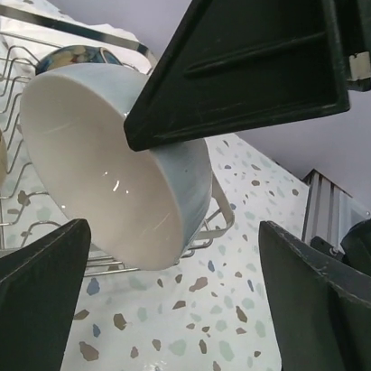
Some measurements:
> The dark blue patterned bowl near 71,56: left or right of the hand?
left
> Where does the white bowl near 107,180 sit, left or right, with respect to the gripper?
left
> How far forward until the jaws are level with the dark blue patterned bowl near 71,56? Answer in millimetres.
about 260 millimetres
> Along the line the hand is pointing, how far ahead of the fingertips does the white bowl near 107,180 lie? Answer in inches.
about 1.7 inches
